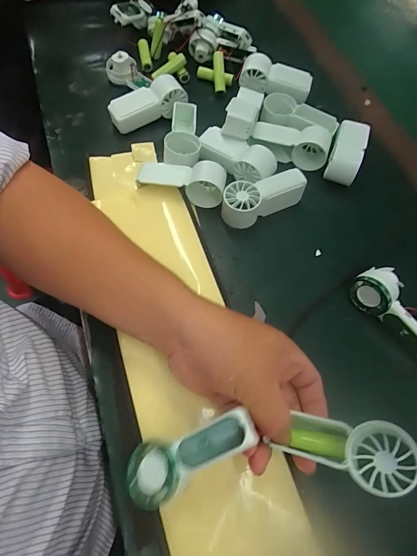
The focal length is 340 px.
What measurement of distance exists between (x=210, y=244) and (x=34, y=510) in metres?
0.266

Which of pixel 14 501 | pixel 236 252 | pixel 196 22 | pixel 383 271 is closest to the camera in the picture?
pixel 14 501

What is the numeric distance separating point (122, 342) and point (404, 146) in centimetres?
40.4

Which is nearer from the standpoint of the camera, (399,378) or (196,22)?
(399,378)

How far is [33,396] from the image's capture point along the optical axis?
0.863ft

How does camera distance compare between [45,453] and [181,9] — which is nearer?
[45,453]

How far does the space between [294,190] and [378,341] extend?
173 mm

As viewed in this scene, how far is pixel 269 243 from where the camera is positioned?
1.202ft

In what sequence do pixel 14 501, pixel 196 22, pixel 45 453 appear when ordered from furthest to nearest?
1. pixel 196 22
2. pixel 45 453
3. pixel 14 501

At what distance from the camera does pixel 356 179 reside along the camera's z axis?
0.392 m

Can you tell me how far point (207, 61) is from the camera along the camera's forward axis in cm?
47.1

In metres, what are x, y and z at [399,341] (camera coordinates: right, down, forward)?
(0.177, 0.059, 0.316)

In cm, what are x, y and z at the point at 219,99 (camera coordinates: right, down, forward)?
(1.4, -24.2, 46.2)

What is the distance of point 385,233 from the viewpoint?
0.370m

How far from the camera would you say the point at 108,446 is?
0.269 meters

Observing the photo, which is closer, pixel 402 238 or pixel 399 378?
pixel 399 378

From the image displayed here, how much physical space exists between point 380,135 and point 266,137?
0.513 feet

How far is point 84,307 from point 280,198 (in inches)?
8.82

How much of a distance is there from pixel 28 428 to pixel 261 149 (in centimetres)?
34.4

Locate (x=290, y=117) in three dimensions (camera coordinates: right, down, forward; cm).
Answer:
(9.8, -19.2, 40.7)

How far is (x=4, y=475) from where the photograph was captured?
22.4cm

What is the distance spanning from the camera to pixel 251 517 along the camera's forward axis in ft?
0.834

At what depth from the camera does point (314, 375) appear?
267 mm
